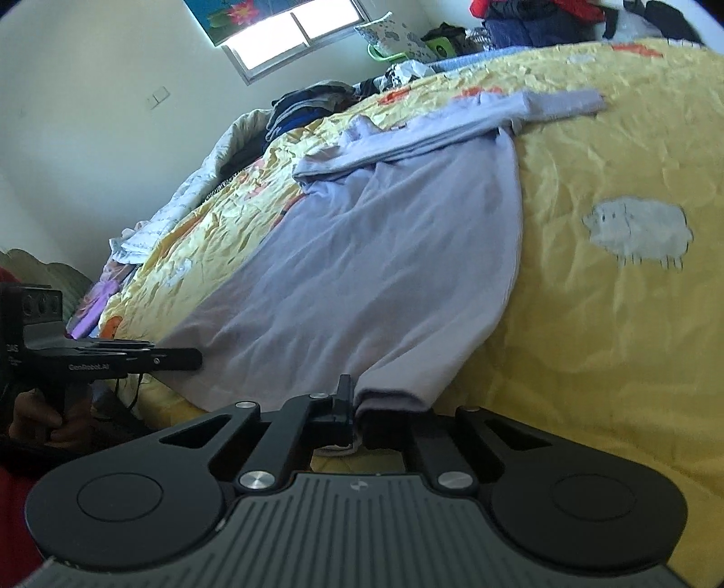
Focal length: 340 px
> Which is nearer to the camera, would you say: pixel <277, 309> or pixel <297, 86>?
pixel <277, 309>
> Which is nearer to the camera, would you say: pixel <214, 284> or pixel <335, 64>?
pixel <214, 284>
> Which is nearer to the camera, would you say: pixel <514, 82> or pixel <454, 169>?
pixel <454, 169>
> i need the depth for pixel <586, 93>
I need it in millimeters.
269 mm
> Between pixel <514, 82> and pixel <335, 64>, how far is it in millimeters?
2190 mm
